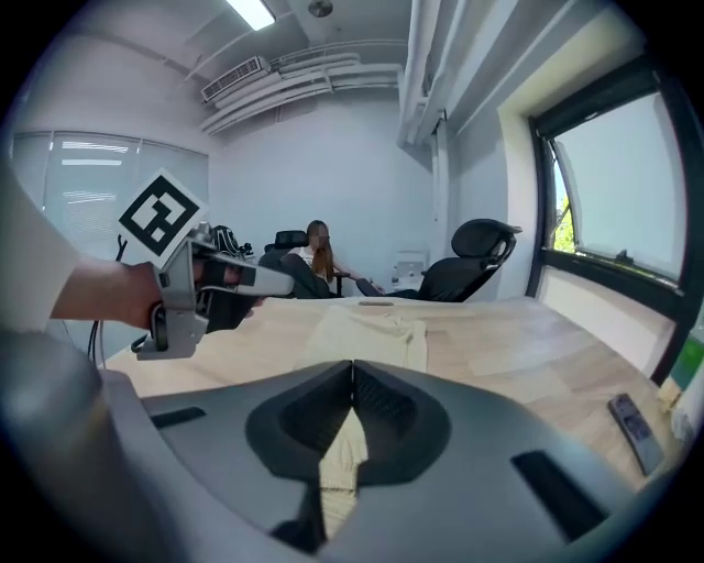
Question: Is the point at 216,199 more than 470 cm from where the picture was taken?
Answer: no

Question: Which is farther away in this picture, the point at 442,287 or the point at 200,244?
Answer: point at 442,287

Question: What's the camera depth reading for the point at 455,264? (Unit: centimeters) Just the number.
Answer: 49.6

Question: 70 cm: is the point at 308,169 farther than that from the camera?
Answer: yes

